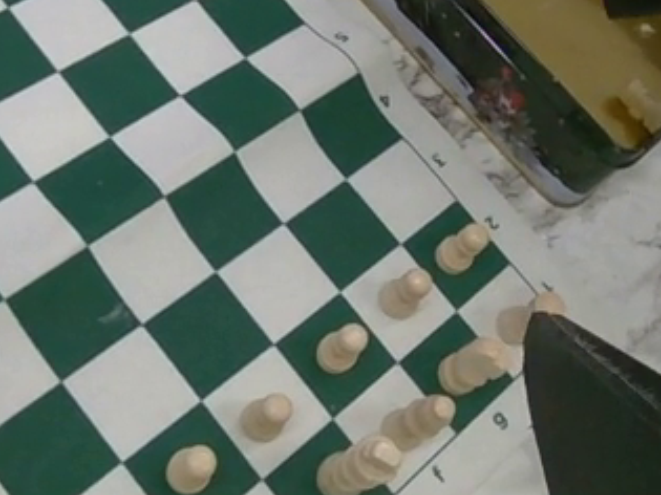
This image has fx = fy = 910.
the depth at the point at (259,70)? Tell me briefly. -> Depth: 404 mm.
What distance is the point at (550,154) from the camera at? Tell me briefly. -> Close to 410 mm.
Tell me the distance between the camera and the point at (185,120). Tell me briefly. -> Looks like 384 mm.
How far does the point at (19,315) lie from the point of view of this shot? Tell me briefly. -> Depth: 334 mm.
Judge whether the point at (66,63) lies more than 180 mm away from the camera. (yes/no) -> yes
